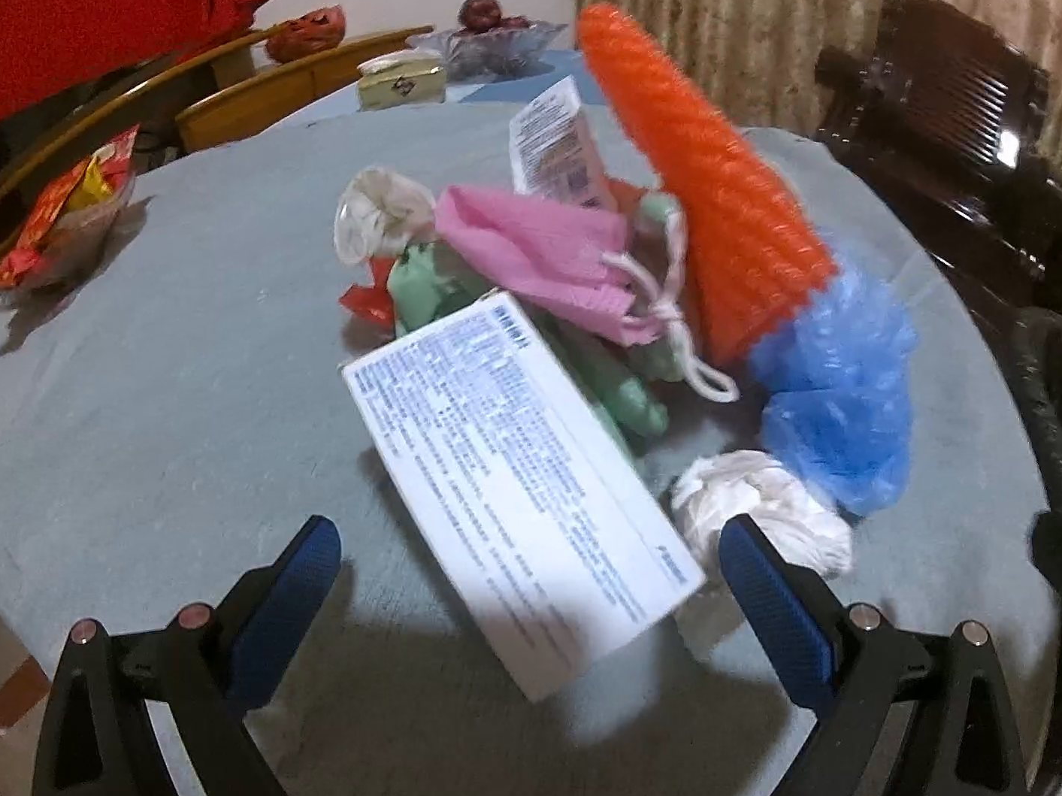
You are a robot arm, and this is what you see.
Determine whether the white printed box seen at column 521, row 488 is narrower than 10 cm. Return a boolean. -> true
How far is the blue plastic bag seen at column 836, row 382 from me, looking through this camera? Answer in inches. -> ~4.9 in
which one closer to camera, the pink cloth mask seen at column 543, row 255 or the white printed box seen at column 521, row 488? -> the white printed box
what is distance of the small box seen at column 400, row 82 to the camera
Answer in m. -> ~0.483 m
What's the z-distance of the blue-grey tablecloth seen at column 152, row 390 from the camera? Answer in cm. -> ~20.0 cm
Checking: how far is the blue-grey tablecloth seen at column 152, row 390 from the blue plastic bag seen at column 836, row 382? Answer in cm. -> ~32.4 cm
